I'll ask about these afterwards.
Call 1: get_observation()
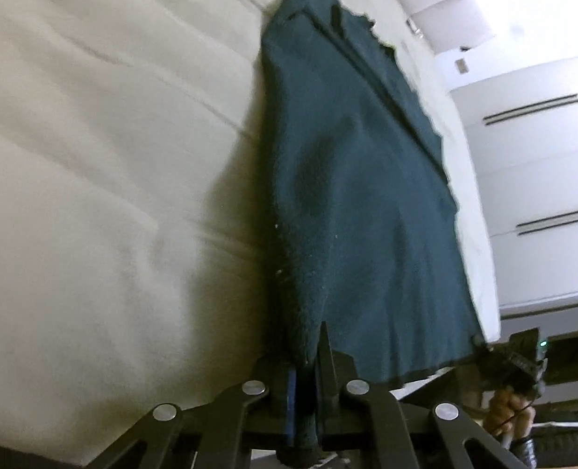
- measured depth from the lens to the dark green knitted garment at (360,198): 206mm
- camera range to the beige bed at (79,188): 83mm
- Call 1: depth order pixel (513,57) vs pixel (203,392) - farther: pixel (513,57)
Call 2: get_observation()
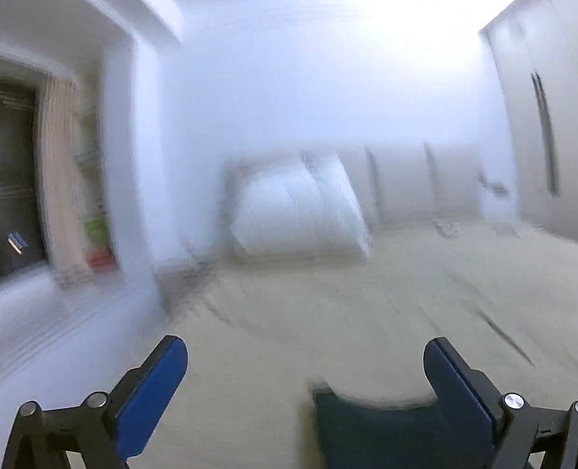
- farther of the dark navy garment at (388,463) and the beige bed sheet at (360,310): the beige bed sheet
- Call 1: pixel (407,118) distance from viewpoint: 357mm
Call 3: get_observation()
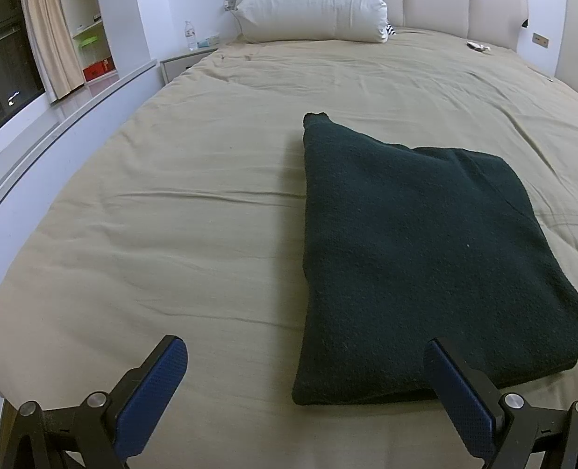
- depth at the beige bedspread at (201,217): 251mm
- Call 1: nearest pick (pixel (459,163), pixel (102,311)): pixel (102,311)
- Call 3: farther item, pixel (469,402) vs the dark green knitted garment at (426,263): the dark green knitted garment at (426,263)
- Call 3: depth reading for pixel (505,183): 236mm
